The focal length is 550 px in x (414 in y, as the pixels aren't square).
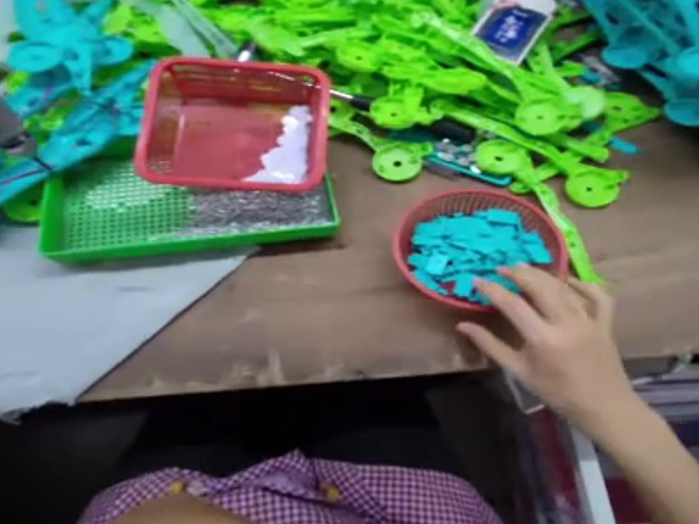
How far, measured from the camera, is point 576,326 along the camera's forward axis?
37.9 cm

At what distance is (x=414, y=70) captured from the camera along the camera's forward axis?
50.9 cm

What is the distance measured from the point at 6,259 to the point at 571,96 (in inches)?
21.87

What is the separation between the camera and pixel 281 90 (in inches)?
19.71

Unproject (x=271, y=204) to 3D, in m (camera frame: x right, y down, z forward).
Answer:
(-0.069, -0.070, 0.481)

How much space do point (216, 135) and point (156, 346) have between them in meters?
0.243

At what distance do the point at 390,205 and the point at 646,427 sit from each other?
29.1 cm

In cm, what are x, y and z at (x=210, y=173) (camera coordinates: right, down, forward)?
(-12.2, -10.6, 47.5)

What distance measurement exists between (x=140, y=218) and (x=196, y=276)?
0.294ft

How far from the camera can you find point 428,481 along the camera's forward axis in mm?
518

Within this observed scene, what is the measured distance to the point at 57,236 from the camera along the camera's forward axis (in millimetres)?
467

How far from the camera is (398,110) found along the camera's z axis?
48.9 centimetres

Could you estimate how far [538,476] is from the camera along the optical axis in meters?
0.950

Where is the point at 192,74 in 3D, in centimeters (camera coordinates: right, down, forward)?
(-14.3, -22.9, 48.1)

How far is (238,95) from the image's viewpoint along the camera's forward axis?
49.3 centimetres

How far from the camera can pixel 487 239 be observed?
1.527 ft
